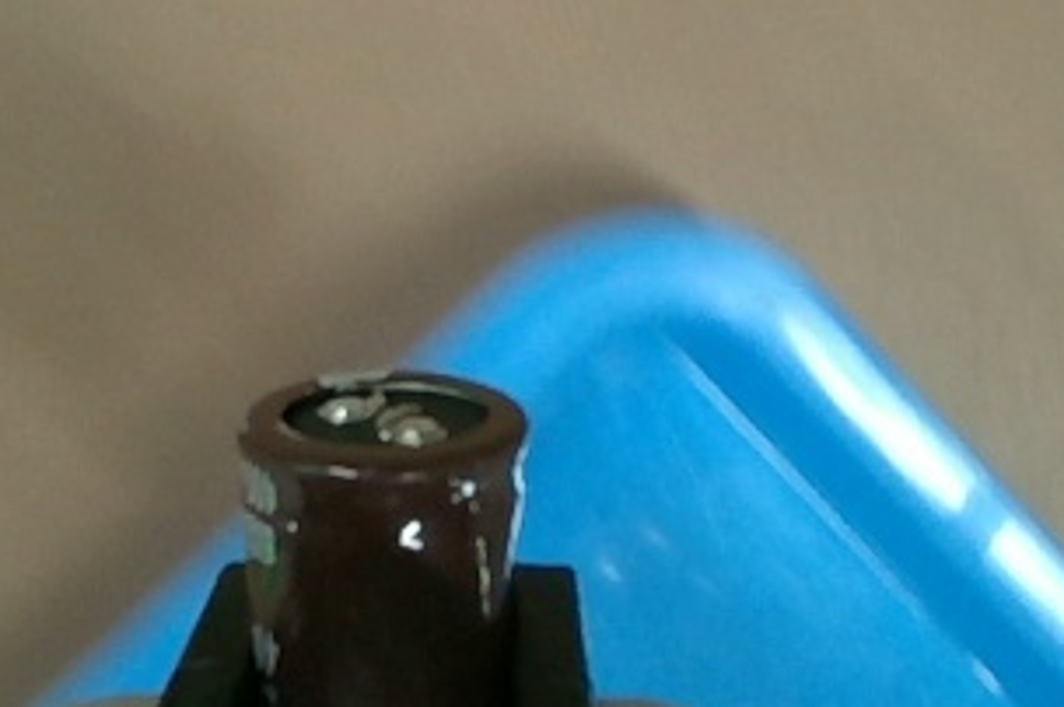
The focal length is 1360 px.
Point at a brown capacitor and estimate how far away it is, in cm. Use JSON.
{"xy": [383, 603], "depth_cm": 12.3}
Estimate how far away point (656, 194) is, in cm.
24.4
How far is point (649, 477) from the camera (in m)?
0.245
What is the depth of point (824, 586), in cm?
24.8
